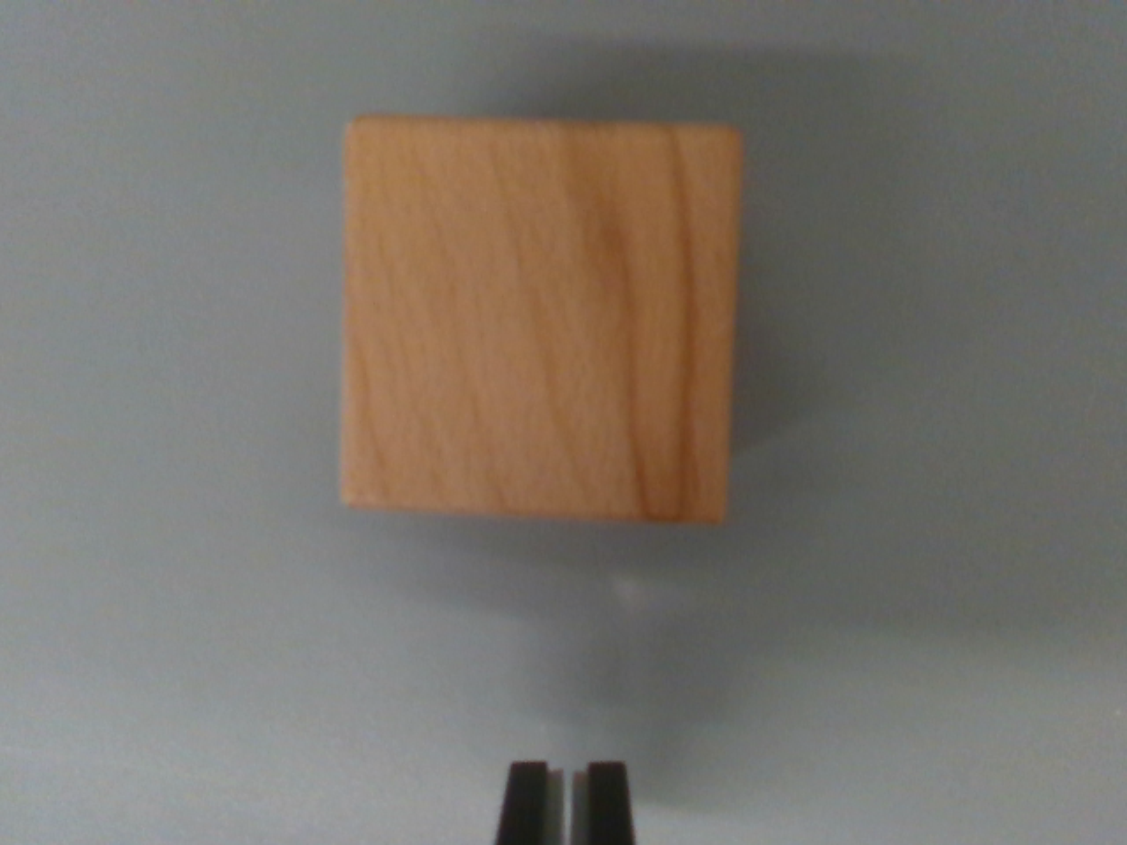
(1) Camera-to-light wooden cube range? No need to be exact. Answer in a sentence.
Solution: The z-distance from the camera to the light wooden cube is 5 inches.
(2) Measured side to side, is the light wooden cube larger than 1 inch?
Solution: Yes.
